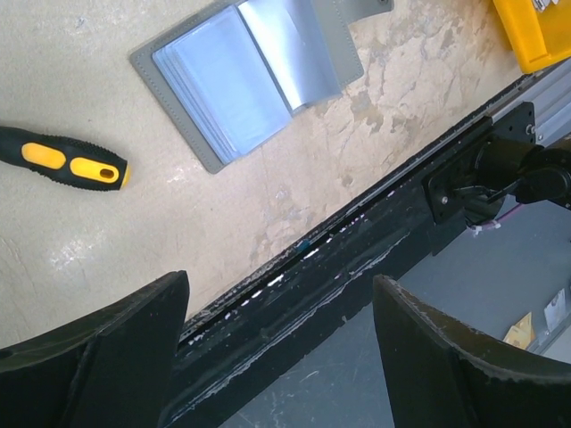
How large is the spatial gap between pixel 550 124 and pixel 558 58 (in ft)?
0.497

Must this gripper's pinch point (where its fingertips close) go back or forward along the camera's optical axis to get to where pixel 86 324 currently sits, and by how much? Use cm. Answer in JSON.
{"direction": "back", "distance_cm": 5.7}

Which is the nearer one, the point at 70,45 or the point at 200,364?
the point at 70,45

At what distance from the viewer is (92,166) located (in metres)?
0.247

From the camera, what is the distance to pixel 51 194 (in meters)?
0.268

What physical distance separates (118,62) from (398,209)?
1.027 feet

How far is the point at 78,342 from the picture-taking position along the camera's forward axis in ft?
0.260

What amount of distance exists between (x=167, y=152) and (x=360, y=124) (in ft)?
0.616

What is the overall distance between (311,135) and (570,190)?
25.5cm

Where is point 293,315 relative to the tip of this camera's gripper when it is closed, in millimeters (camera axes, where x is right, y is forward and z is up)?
(11, 260, -82)

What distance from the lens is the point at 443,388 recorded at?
7.6cm

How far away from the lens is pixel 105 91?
26.3cm

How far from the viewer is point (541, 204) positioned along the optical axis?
22.91 inches

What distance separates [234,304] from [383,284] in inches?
10.30

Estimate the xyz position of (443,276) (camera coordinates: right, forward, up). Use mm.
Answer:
(218, 516, -86)

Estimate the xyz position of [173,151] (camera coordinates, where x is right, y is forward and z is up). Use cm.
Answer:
(-8.6, 29.8, 4.8)

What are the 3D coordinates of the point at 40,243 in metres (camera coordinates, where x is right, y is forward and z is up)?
(-0.172, 0.274, -0.021)

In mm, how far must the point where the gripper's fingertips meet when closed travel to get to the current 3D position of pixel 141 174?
187

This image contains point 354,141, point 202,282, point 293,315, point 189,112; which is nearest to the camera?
point 189,112

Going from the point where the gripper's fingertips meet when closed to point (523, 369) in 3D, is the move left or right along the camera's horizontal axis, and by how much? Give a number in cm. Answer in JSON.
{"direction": "right", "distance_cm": 4.1}

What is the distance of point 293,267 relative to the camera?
0.388 m

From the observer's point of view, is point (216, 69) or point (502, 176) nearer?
point (216, 69)

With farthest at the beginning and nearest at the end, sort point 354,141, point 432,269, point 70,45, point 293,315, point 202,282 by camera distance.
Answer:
point 432,269
point 293,315
point 354,141
point 202,282
point 70,45

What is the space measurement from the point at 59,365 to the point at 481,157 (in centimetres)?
47.9

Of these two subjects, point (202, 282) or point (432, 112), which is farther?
point (432, 112)

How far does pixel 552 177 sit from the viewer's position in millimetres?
360

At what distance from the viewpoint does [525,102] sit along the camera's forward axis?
0.485m
